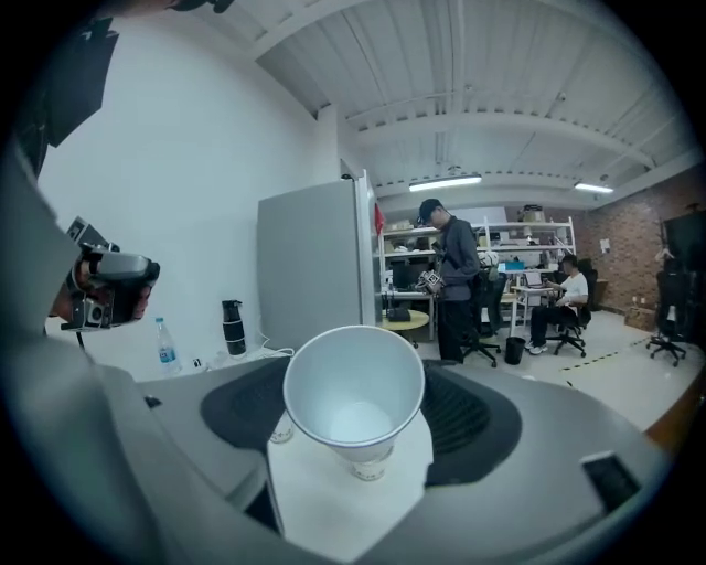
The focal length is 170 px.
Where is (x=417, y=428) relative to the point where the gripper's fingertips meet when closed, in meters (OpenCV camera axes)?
(0.150, 0.281, 0.175)

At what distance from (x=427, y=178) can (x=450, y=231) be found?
251.5 centimetres

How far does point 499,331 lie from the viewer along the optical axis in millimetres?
2122

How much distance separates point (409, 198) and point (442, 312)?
294.2 cm

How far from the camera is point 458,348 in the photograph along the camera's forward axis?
3.704 feet

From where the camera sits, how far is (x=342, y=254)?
25.63 inches

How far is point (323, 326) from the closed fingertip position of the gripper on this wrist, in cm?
61.3

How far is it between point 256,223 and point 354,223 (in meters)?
0.61

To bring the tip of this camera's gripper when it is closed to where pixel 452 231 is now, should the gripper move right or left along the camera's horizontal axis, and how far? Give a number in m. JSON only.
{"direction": "right", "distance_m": 0.736}

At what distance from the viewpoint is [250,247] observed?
0.82 meters

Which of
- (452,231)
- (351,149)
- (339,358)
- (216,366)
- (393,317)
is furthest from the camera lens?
(351,149)

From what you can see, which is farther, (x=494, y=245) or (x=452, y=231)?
(x=494, y=245)

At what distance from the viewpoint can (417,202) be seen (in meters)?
3.23

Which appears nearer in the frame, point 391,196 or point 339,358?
point 339,358

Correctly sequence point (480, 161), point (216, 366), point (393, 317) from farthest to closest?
point (480, 161) → point (393, 317) → point (216, 366)

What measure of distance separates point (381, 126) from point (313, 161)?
1.14 meters

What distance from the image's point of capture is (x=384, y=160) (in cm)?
238.3

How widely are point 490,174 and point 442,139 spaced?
1.54 m

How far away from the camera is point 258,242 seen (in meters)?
0.75

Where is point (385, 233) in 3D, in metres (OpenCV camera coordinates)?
(0.626, -0.882, 3.143)

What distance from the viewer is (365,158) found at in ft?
7.61

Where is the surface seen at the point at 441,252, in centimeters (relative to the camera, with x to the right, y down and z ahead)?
(69.8, -20.9, 121.5)

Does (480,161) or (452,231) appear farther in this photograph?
(480,161)

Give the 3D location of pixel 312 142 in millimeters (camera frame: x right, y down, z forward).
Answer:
(-395, -1319, 1327)

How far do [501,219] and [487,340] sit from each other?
2819 mm

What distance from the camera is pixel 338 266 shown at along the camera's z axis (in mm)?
658

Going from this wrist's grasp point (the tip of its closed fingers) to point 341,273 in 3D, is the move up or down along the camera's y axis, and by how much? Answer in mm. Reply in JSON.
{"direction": "up", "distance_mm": 75}
